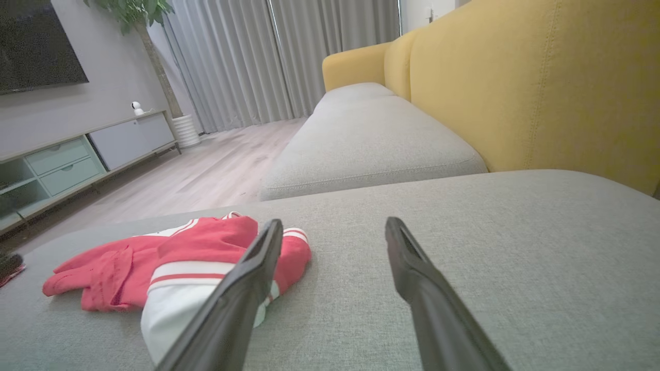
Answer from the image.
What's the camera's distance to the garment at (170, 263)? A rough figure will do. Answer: 0.2 m
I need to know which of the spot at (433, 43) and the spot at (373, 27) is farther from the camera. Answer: the spot at (373, 27)
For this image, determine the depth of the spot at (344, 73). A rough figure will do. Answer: 2.5 m
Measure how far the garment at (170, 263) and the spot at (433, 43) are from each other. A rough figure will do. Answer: 1.1 m
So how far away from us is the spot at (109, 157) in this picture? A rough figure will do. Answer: 2.0 m
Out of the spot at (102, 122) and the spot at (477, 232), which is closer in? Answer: the spot at (477, 232)
